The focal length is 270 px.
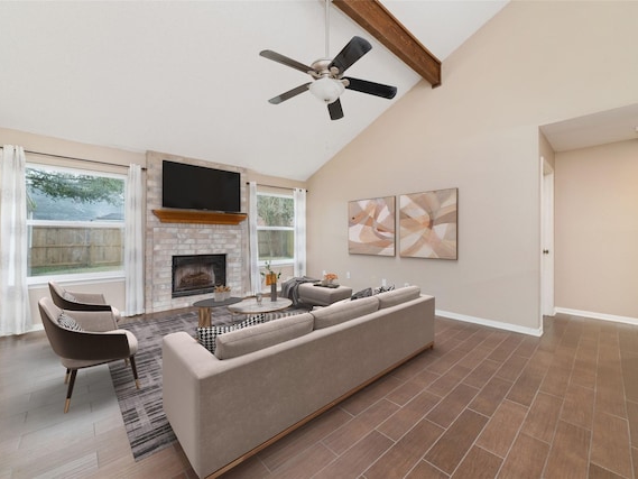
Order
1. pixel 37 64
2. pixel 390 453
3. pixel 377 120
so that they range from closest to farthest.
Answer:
pixel 390 453
pixel 37 64
pixel 377 120

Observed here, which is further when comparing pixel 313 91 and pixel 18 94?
pixel 18 94

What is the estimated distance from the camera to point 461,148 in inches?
170

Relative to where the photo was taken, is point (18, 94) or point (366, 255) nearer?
point (18, 94)

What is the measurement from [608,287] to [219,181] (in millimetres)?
6981

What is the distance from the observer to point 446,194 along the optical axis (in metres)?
4.45

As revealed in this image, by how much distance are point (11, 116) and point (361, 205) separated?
5.44m

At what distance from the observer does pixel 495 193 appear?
3.96 metres

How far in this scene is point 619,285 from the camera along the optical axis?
392 centimetres

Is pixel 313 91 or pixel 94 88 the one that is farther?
pixel 94 88

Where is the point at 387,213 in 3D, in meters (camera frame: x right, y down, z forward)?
(1.37, -0.51, 5.34)

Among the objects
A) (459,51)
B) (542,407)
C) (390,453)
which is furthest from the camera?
(459,51)

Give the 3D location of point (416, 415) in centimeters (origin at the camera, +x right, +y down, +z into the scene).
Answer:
(74, 133, 203)

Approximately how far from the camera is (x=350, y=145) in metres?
6.23

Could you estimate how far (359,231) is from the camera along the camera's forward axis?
5901 millimetres

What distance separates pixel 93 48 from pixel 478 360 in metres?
5.53

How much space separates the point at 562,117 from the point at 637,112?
2.39 feet

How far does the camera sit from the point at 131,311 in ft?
15.7

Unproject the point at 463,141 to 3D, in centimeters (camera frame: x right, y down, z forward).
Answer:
(234, -157, 430)

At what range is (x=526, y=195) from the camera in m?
3.65

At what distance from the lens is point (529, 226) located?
3.62m

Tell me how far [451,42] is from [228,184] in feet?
15.4

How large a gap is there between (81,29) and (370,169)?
4572 millimetres
